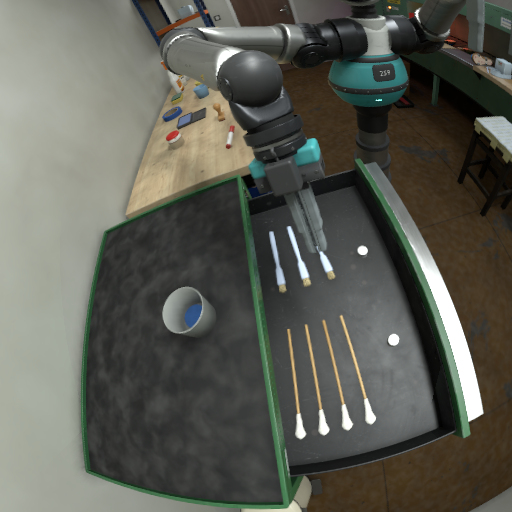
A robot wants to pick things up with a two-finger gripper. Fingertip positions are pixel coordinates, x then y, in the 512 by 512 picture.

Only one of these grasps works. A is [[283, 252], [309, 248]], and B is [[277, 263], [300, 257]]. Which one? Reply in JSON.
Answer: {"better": "A", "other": "slips"}

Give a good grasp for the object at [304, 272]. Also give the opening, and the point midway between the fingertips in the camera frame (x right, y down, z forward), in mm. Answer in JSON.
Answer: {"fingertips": [[285, 253], [307, 247]], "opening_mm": 55, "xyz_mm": [93, -13, 569]}

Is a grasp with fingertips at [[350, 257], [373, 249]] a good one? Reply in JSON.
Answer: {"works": true}

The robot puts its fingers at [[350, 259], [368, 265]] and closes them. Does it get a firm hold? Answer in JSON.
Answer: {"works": false, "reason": "misses"}

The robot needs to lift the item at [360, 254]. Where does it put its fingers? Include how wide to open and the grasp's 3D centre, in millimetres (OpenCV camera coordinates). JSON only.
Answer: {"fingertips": [[353, 252], [371, 255]], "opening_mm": 42, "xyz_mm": [233, -5, 511]}

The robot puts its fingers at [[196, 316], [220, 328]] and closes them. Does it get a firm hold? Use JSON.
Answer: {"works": true}

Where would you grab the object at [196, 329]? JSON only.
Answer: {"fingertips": [[196, 343], [214, 299]]}

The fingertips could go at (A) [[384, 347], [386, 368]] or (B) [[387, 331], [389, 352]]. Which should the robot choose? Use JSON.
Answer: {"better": "B", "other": "misses"}

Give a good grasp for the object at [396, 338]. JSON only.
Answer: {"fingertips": [[385, 332], [398, 349]]}

